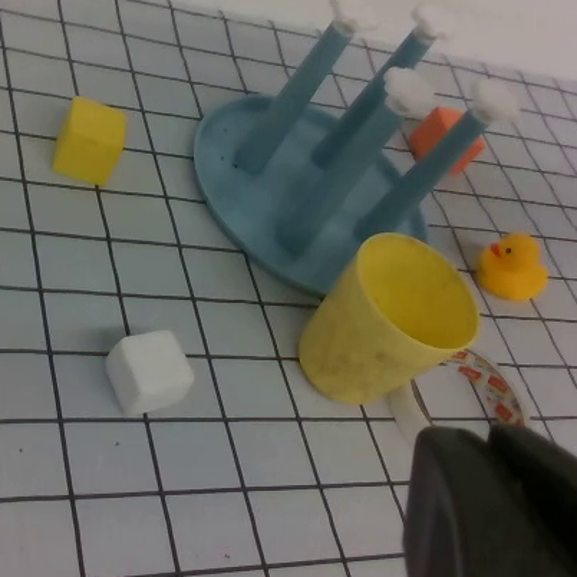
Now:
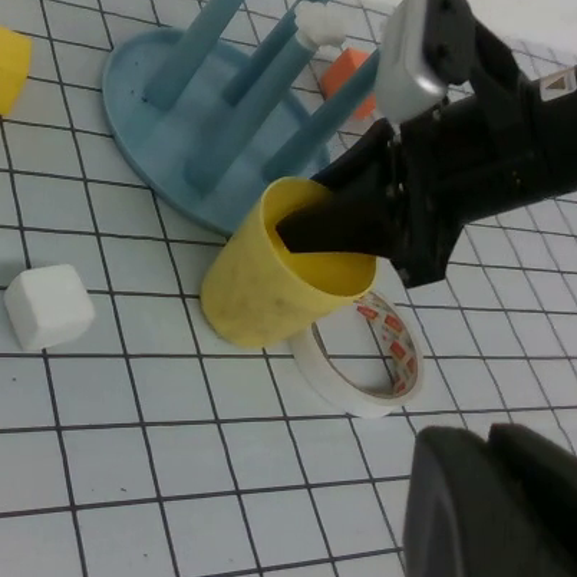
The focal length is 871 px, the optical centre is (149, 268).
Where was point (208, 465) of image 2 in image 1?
[312, 532]
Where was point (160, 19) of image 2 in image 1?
[247, 86]
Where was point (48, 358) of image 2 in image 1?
[149, 422]
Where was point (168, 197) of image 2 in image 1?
[261, 260]
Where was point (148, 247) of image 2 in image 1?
[243, 310]
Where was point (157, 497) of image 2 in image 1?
[261, 564]
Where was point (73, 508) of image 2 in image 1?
[179, 575]
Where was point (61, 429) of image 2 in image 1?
[164, 494]
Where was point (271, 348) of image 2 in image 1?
[372, 409]
